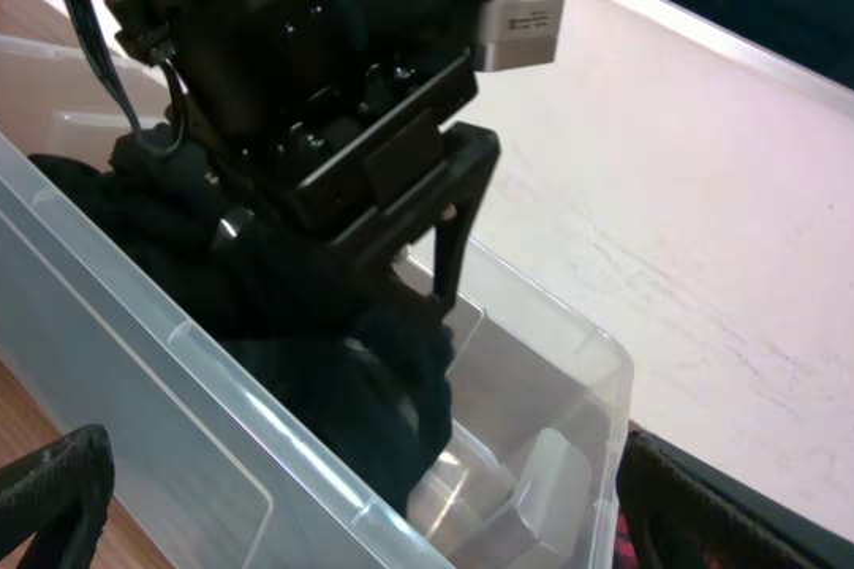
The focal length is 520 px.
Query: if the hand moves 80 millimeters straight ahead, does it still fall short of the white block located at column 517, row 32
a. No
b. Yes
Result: b
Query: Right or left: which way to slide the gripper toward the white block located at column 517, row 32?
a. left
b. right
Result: b
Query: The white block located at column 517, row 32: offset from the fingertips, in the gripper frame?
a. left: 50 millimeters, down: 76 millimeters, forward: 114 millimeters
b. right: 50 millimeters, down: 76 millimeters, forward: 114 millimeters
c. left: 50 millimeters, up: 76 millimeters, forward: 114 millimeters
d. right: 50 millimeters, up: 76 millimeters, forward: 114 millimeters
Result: d
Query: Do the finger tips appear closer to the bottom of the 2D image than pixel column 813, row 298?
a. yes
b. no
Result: a
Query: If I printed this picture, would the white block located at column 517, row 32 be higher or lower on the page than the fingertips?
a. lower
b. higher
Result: b
